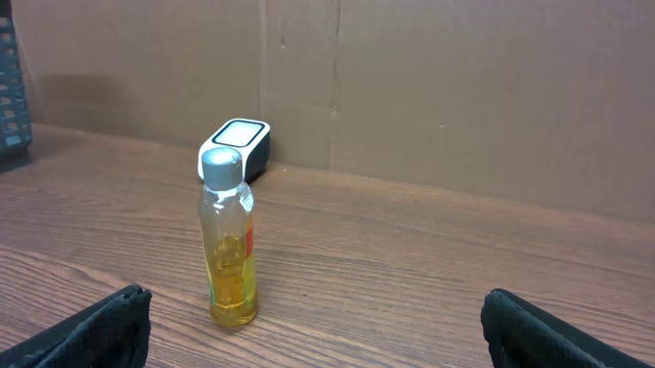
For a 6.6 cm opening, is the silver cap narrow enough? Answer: Yes.
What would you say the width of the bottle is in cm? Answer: 4.0 cm.
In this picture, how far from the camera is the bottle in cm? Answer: 26.3 cm.
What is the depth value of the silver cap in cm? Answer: 25.4 cm.
